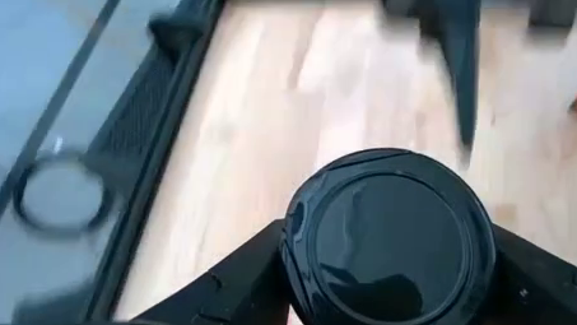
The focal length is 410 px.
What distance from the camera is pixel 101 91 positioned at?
5.891 feet

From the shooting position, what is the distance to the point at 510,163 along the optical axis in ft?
1.202

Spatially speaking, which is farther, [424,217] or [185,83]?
[185,83]

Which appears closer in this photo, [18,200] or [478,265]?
[478,265]

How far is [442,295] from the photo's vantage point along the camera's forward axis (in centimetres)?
7.1

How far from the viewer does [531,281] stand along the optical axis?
0.066 m

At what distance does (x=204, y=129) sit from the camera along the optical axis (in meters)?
0.462

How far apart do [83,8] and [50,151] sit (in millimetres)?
839

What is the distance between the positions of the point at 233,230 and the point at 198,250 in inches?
1.44

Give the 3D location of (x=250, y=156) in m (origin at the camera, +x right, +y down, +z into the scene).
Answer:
(-0.038, -0.007, 0.432)

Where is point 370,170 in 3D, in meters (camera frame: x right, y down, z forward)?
(0.017, 0.002, 0.083)

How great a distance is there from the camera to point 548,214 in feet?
1.100

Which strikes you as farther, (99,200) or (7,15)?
(7,15)

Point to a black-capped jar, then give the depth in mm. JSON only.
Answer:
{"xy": [386, 254], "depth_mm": 75}

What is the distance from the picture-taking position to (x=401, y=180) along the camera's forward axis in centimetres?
8.1

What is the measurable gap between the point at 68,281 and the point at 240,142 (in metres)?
1.214

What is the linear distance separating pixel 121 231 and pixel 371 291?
0.374m

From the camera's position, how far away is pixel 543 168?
0.356 m
